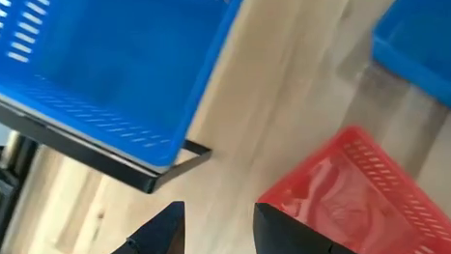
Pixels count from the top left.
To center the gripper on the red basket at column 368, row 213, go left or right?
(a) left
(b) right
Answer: (b)
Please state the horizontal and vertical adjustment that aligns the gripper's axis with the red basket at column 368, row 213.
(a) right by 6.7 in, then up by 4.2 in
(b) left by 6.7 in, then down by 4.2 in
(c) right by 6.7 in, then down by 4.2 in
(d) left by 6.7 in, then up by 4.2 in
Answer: (c)
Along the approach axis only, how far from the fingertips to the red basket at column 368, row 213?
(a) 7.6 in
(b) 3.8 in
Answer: (a)
